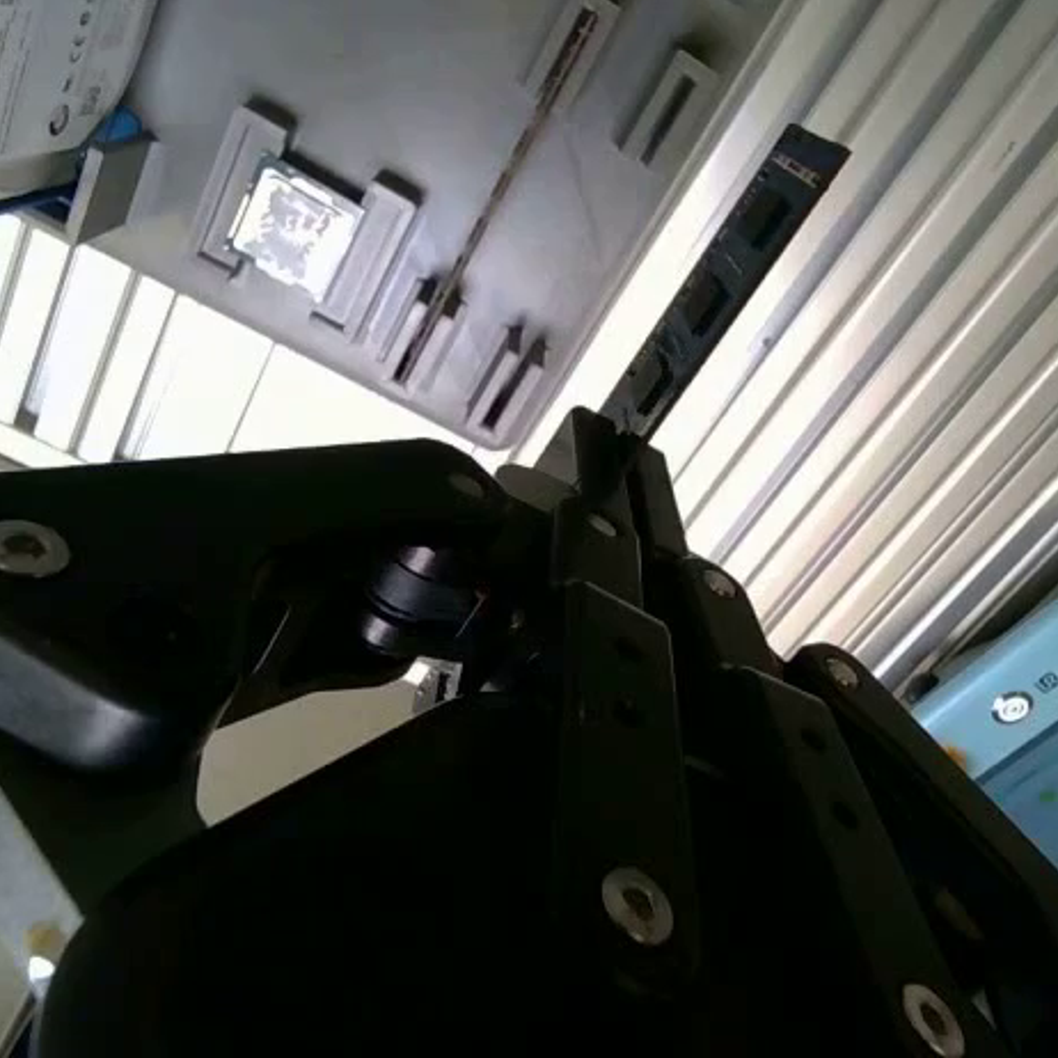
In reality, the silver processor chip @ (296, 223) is 3.7 centimetres wide.
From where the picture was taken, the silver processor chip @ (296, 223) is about 30.6 centimetres away.
